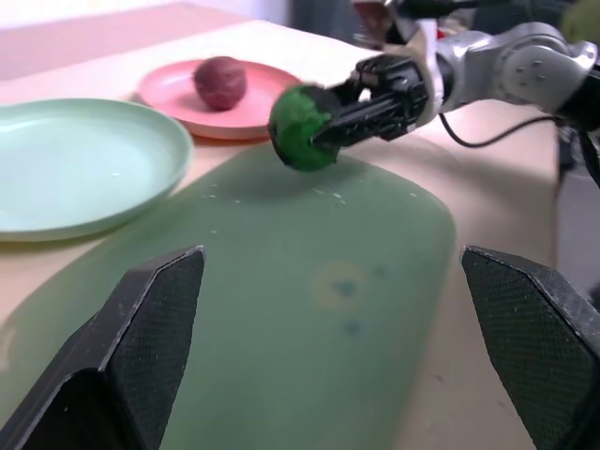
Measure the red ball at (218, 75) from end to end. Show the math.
True size ≈ 5.3 cm
Opposite edges: (214, 58), (227, 109)
Size in pixels = sqrt((227 - 214)^2 + (109 - 58)^2) = 53 px
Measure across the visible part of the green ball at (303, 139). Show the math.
True size ≈ 6.2 cm
Opposite edges: (303, 171), (305, 85)
Size in pixels = sqrt((305 - 303)^2 + (171 - 85)^2) = 86 px
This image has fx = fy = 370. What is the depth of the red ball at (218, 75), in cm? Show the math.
Distance = focal length * true size / size in pixels = 370 * 5.3 / 53 = 37.0 cm
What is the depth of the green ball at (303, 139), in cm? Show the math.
Distance = focal length * true size / size in pixels = 370 * 6.2 / 86 = 26.7 cm
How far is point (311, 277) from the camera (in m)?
0.246
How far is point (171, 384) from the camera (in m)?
0.076
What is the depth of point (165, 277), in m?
0.077
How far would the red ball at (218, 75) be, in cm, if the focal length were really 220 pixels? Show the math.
Distance = focal length * true size / size in pixels = 220 * 5.3 / 53 = 22.0 cm
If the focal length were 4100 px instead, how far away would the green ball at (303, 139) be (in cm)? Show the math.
Distance = focal length * true size / size in pixels = 4100 * 6.2 / 86 = 295.6 cm
